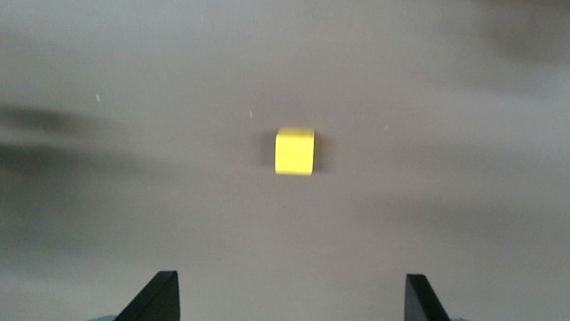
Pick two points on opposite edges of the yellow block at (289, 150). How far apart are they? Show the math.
Actual size ≈ 5.1 cm
Endpoints: (275, 150), (314, 152)
Size in the image = √((314 − 275)² + (152 − 150)²) = 39 px
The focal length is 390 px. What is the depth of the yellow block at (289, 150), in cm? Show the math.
Distance from the camera = focal length × actual size / size in the image = 390 × 5.1 / 39 = 51.0 cm
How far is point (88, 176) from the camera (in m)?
0.579
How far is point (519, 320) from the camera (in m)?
0.611
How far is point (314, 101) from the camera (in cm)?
53.9
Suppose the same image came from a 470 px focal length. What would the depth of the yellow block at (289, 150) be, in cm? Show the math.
Distance from the camera = focal length × actual size / size in the image = 470 × 5.1 / 39 = 61.5 cm
